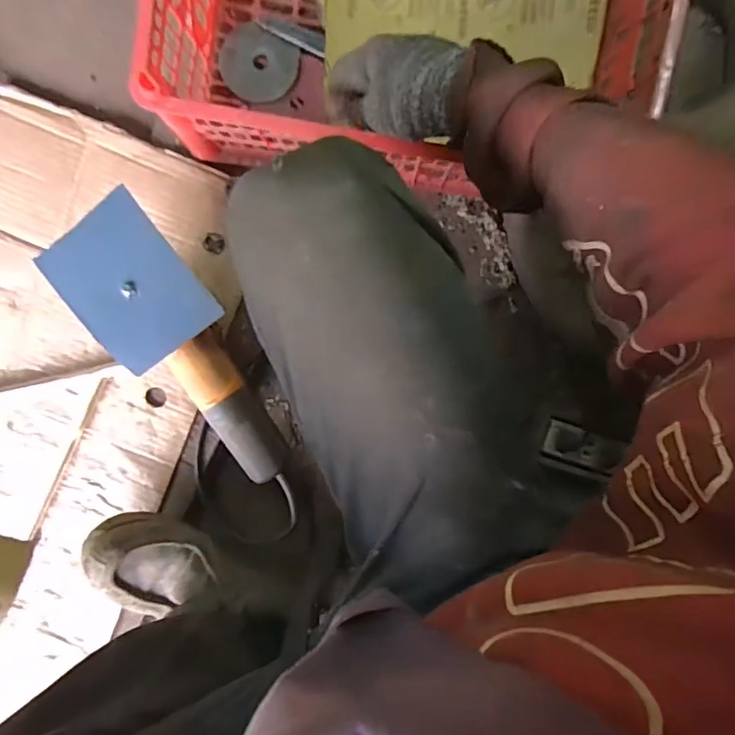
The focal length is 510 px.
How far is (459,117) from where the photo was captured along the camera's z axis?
36.8cm

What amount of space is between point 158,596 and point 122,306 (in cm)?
32.8

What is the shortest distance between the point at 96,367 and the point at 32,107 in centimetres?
28.7

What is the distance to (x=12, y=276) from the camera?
562 millimetres

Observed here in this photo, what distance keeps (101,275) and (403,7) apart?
0.405 m

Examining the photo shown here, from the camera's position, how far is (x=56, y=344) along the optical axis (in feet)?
1.881

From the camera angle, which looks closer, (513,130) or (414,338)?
(414,338)

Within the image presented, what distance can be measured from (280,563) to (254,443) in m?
0.149

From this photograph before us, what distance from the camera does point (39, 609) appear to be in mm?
606

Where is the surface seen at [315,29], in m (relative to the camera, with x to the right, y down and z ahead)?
(-0.054, -0.350, 0.530)

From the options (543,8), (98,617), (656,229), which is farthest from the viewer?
(98,617)

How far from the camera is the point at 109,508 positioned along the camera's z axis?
0.595m

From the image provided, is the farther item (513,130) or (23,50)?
(23,50)

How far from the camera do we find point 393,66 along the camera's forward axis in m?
0.396

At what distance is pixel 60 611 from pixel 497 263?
0.677m

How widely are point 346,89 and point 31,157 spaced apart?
36.5 centimetres

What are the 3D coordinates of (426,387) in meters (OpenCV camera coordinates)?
(0.036, 0.012, 0.306)

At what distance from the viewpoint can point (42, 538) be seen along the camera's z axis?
0.590 m

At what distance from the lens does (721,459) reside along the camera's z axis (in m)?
0.220

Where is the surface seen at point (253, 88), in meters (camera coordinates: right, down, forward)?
(-0.120, -0.294, 0.538)

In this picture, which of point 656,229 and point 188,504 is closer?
point 656,229

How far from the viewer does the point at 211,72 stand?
1.743 ft

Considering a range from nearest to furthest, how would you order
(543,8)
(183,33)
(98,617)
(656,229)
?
(656,229)
(183,33)
(543,8)
(98,617)
